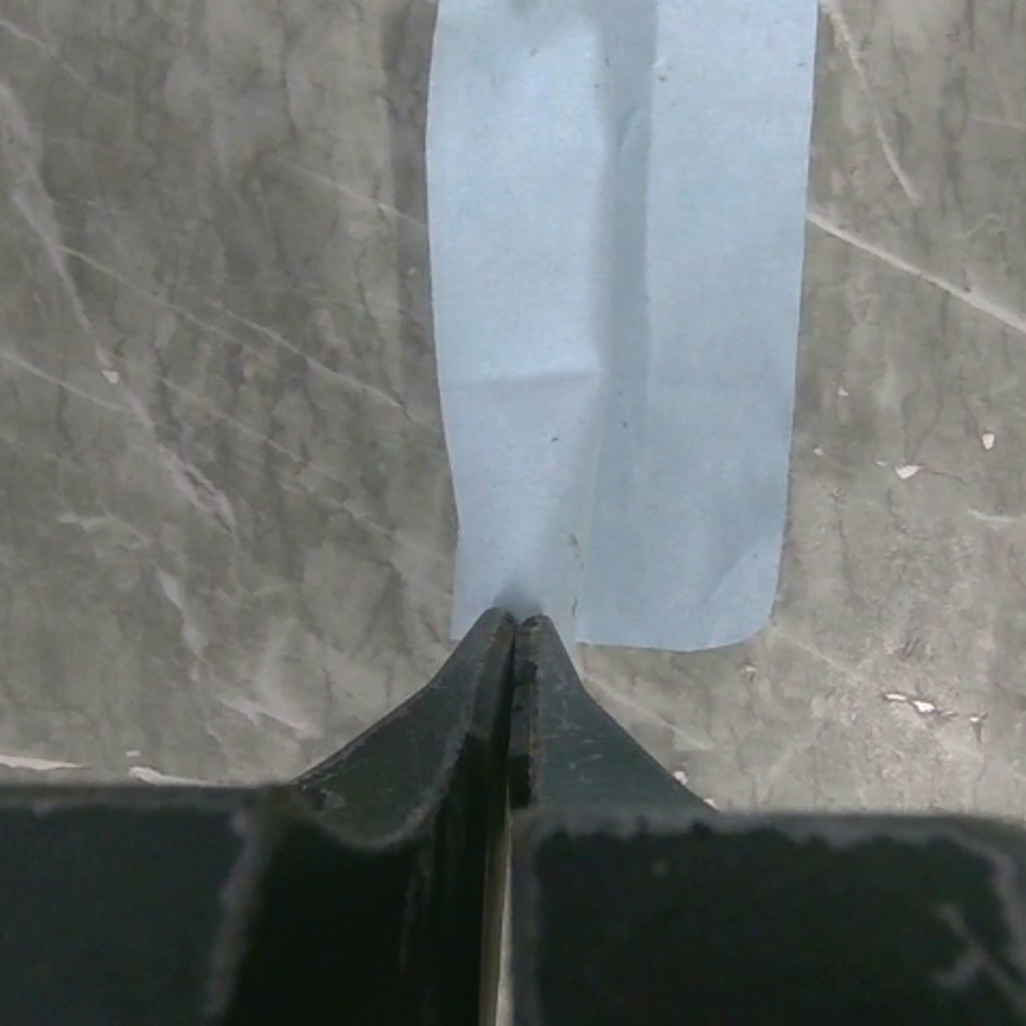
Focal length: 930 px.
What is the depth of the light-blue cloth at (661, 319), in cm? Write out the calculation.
Actual size ≈ 7.3 cm
Endpoints: (435, 306), (795, 328)
Size in pixels = √((795 - 435)² + (328 - 306)²) = 361 px
Distance = focal length × actual size / size in pixels = 930 × 7.3 / 361 = 18.8 cm
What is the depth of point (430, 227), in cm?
18.3
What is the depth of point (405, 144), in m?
0.187
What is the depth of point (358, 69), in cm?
18.6
